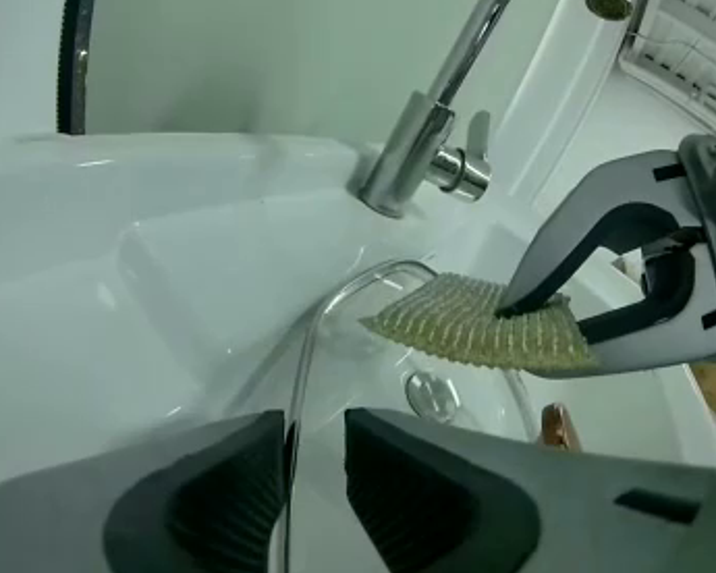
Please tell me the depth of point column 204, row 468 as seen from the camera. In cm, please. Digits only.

6.1

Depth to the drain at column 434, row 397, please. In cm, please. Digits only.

34.5

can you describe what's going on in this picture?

a gripper is holding a yellowish ribbed sponge over a white sink, with a clear glass-like container sitting in the basin. a second gripper's dark-padded fingers reach in from the bottom edge. there's a shiny metal faucet at the back of the sink.

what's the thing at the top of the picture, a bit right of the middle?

a chrome faucet

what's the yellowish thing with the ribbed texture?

a sponge or scrubbing pad

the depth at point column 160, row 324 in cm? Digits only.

11.6

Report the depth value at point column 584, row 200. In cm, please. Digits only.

13.0

